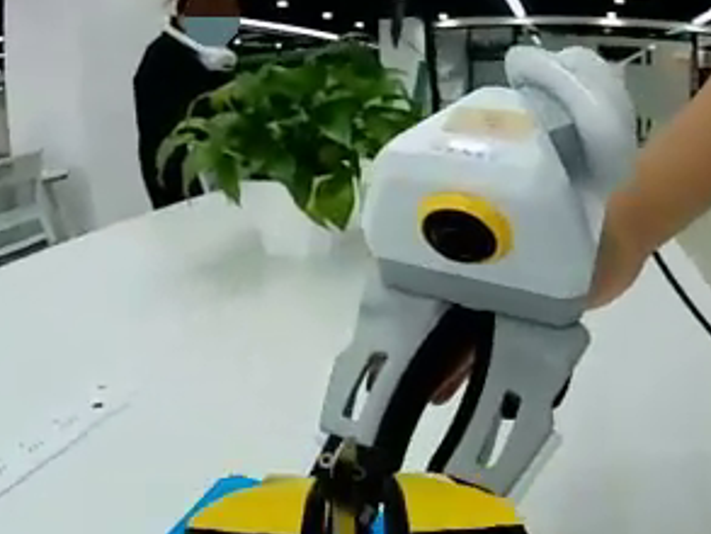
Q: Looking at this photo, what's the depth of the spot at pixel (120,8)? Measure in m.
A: Maybe 2.766m.
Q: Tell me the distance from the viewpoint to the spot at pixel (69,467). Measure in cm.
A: Maybe 31.9cm.
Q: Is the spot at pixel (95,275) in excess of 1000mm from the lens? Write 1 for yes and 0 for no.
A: 0
